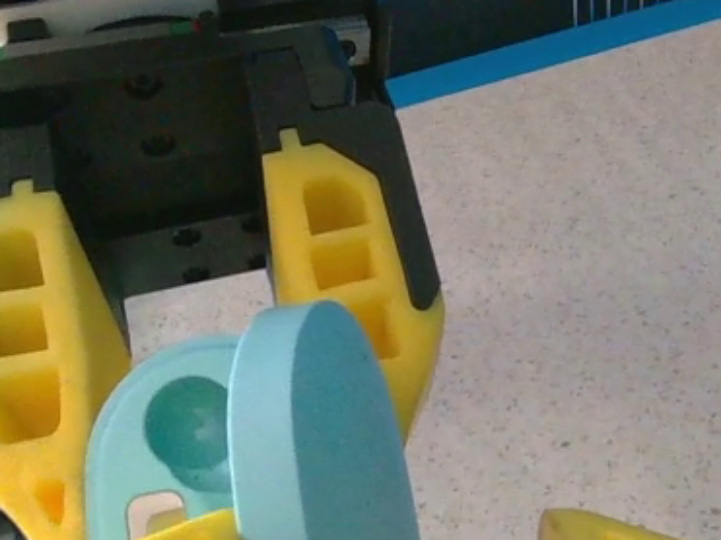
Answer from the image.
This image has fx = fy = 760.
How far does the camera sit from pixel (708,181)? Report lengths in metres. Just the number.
0.569

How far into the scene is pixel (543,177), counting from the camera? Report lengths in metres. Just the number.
0.612

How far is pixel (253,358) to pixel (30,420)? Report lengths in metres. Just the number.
0.055

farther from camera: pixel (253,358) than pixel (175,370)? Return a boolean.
false

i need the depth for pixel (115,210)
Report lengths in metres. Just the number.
0.163

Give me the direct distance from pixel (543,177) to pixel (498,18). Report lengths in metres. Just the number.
0.242

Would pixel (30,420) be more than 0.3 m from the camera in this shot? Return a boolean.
false

